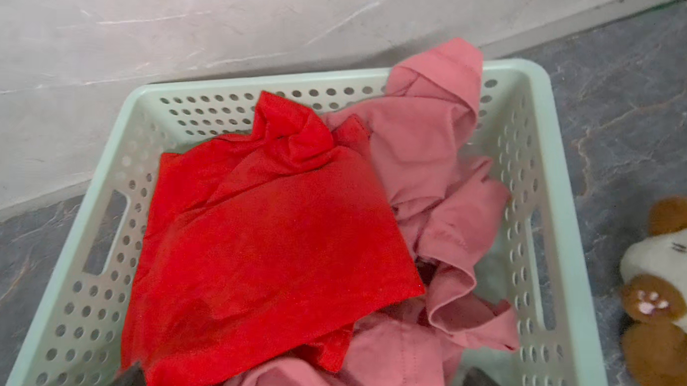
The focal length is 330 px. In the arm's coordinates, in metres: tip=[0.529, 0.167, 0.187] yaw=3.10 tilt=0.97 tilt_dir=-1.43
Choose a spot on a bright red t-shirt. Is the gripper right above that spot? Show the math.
Bright red t-shirt: pixel (262, 255)
Where the gripper would land: (353, 380)
Error right in the image ≈ -0.057 m
Error up in the image ≈ 0.073 m
Image right, in the arm's axes = (cos(yaw), sin(yaw)) = (cos(3.10), sin(3.10)) = (-0.999, 0.042)
Image up, in the arm's axes = (-sin(yaw), cos(yaw)) = (-0.042, -0.999)
Move = error right * image right + error up * image up = -0.057 * (-0.999, 0.042) + 0.073 * (-0.042, -0.999) = (0.054, -0.075) m
Goal = tip + move = (0.529, 0.167) + (0.054, -0.075) = (0.583, 0.092) m
Length of the move = sqrt(0.054^2 + (-0.075)^2) = 0.092 m
Lined up (within 0.02 m)? 0.092 >= 0.02, so no
